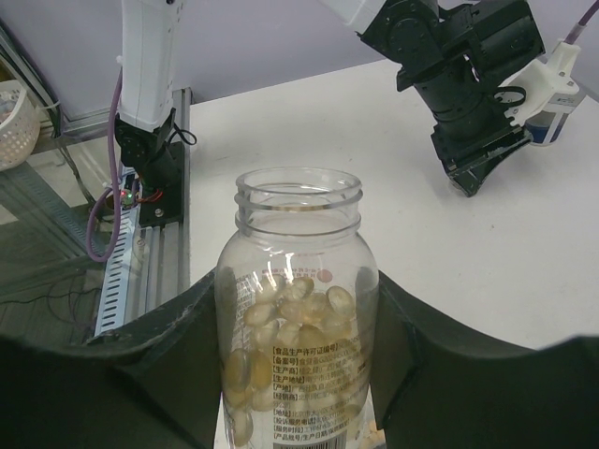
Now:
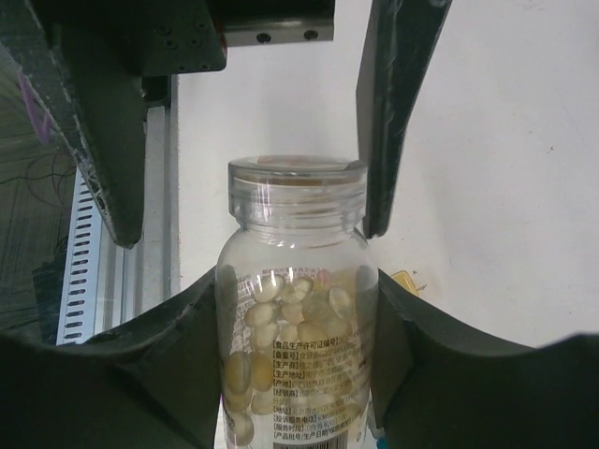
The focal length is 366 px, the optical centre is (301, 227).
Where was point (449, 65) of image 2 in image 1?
[403, 171]
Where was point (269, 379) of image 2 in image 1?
moved
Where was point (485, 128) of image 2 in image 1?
[438, 216]
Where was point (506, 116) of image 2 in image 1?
[453, 205]
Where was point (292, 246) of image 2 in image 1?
moved
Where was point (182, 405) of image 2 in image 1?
on the gripper
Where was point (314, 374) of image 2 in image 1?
moved
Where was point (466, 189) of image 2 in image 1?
[429, 264]
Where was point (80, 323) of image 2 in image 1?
hidden
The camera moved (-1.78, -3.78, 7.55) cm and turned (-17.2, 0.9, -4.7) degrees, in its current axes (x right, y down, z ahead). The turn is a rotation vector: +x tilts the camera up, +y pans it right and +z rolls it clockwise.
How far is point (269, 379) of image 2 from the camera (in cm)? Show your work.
Match in image 1: it moved, so can't triangulate
Depth ≈ 9.8 cm
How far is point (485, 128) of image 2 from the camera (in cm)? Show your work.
Match in image 1: (438, 216)
Lens distortion: small
Without the rotation = (438, 216) rotated by (17.2, -0.9, 4.7) degrees = (443, 114)
Shift in x = 443 − 485 = -42 px
Pixels from centre = 443 − 301 = 142 px
Depth = (focal length × move right − pixels from centre × move ahead) / shift = (366 × (-1.78) − 142 × 7.55) / (-42) = (-651.48 − 1072.1) / (-42) = -1723.58 / (-42) = 41.0 cm
